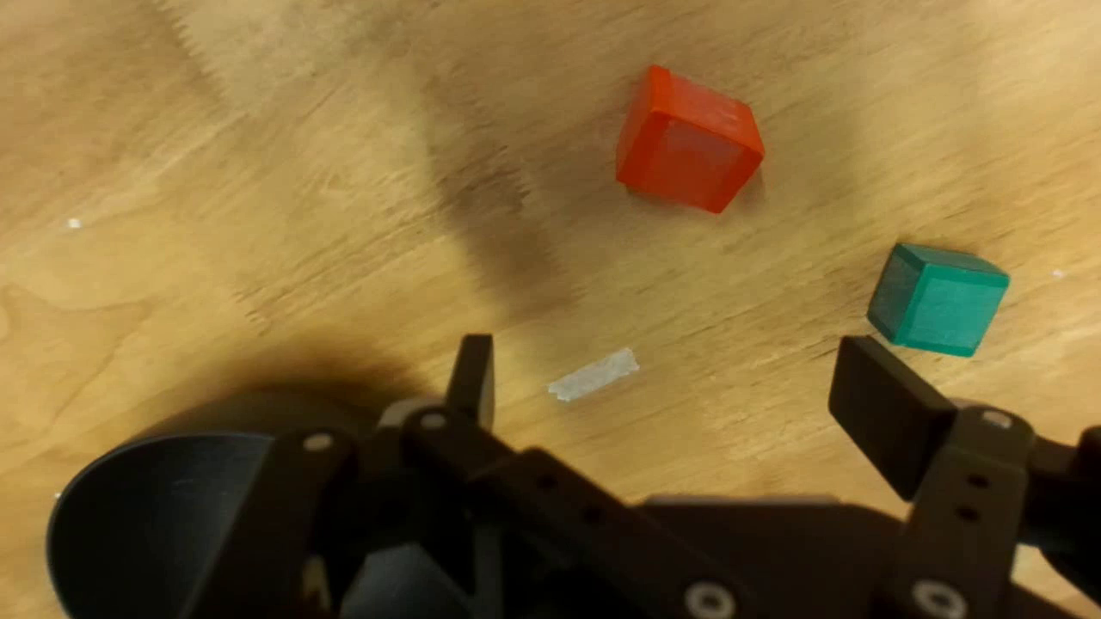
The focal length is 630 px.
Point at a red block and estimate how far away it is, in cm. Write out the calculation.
Position in the image: (687, 142)
Endpoints: (666, 202), (714, 91)
Span in pixels = √((714 - 666)² + (202 - 91)²) = 121 px
True span ≈ 4.1 cm
Depth = focal length × true span / span in pixels = 630 × 4.1 / 121 = 21.3 cm
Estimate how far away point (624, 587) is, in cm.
7.0
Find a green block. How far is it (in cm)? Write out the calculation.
Position in the image: (945, 300)
Endpoints: (917, 349), (956, 251)
Span in pixels = √((956 - 917)² + (349 - 251)²) = 105 px
True span ≈ 4.0 cm
Depth = focal length × true span / span in pixels = 630 × 4.0 / 105 = 24.0 cm
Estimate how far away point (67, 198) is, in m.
0.253
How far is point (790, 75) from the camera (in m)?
0.224
